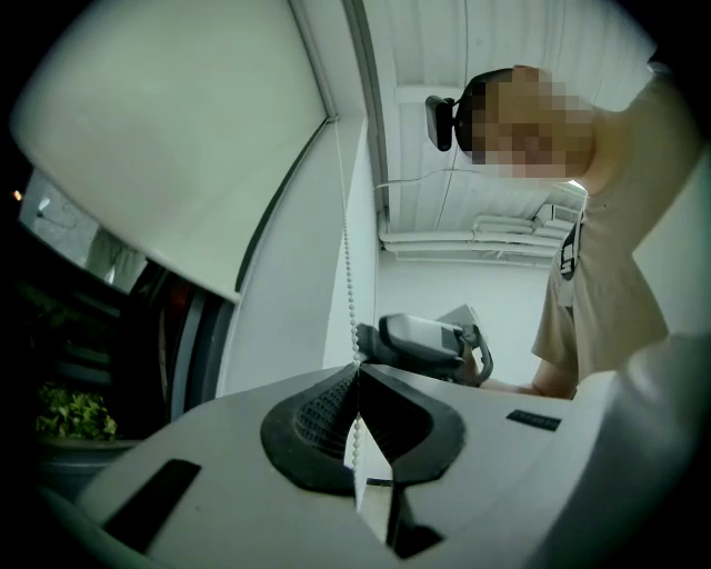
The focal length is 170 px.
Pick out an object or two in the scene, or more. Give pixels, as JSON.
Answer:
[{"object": "bead chain", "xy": [349, 279]}]

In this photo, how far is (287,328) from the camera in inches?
11.57

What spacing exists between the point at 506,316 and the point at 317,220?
90.91 inches

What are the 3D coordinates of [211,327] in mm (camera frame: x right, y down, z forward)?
(-302, 93, 280)

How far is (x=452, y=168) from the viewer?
1237mm

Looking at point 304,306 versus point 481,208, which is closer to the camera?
point 304,306

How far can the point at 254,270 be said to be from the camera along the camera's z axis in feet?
1.223

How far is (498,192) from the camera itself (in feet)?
4.389

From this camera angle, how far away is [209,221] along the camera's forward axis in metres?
0.257

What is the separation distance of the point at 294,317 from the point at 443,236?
1.714m

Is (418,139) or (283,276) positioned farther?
(418,139)

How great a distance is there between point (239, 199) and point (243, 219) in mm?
49

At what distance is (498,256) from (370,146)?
1.993 metres

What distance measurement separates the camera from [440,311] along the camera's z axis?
5.786 feet

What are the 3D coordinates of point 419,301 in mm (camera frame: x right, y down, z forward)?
(717, 216, 1847)

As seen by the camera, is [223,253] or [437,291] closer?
[223,253]

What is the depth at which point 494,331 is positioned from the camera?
5.142ft

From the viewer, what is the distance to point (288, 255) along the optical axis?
368 mm
